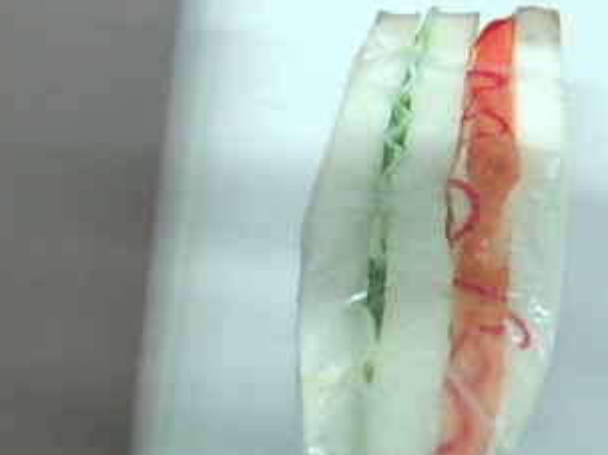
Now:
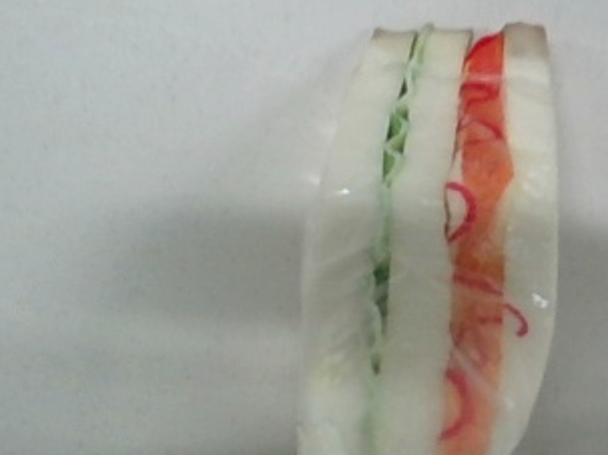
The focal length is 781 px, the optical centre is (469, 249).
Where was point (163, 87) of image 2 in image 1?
hidden
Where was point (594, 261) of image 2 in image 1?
out of view
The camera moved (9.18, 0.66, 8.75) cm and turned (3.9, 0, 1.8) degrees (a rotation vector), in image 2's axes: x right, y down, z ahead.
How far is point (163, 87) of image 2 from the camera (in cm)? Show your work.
Same point in image 1: hidden, so can't triangulate
Estimated depth ≈ 19.6 cm
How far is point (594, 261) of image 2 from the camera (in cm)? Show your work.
Same point in image 1: out of view, so can't triangulate
Estimated depth ≈ 21.9 cm
